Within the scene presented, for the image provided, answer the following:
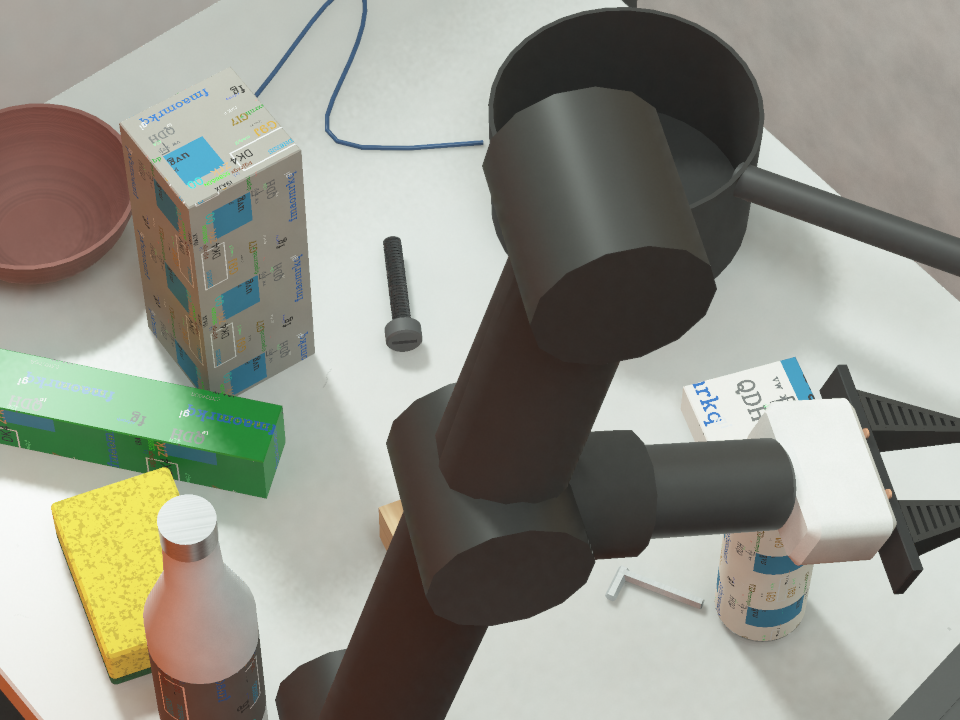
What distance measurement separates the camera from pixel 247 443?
178.4cm

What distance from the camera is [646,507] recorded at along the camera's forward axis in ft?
4.493

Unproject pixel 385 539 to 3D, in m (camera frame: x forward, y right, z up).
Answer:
(1.781, -0.056, -0.106)

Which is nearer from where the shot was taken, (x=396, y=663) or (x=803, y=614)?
(x=396, y=663)

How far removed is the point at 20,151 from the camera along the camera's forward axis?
1.934 m

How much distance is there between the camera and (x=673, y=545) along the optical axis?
179.3 centimetres

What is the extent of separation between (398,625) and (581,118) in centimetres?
31.2

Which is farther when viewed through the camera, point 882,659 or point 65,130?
point 65,130

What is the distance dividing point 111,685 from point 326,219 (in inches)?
14.06

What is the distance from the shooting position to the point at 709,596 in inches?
69.80

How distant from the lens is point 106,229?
75.26 inches

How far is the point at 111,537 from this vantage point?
5.759ft

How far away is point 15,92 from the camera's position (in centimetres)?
221.3

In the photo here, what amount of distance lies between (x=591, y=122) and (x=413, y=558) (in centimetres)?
26.4

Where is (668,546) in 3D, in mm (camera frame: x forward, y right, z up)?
(1793, 112, -110)

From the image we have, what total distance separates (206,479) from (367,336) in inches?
5.74

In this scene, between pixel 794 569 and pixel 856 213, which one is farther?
pixel 856 213
